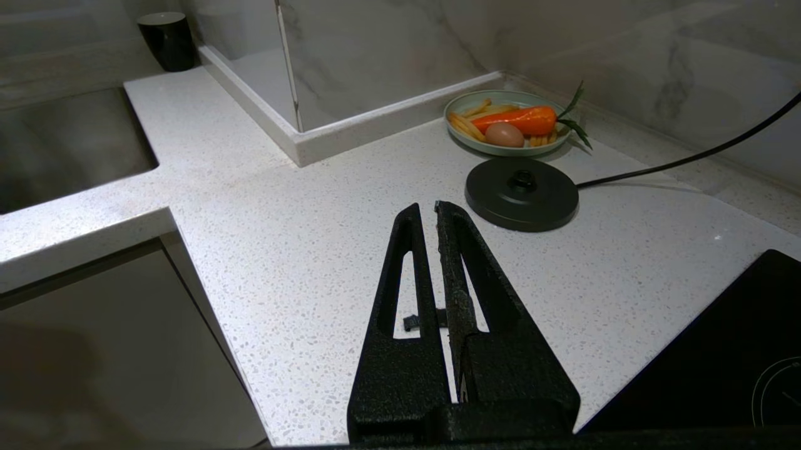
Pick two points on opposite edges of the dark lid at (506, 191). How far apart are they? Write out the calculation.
Real span ≈ 13.8 cm
Opposite edges: (466, 185), (577, 203)
Apparent span = √((577 - 466)² + (203 - 185)²) = 112 px
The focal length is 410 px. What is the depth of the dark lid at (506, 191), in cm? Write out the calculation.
Distance from the camera = focal length · real span / apparent span = 410 · 13.8 / 112 = 50.5 cm
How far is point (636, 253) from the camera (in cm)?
44.8
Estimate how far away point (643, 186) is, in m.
0.542
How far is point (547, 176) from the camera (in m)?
0.537
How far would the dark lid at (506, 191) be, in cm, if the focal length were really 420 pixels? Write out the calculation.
Distance from the camera = focal length · real span / apparent span = 420 · 13.8 / 112 = 51.8 cm
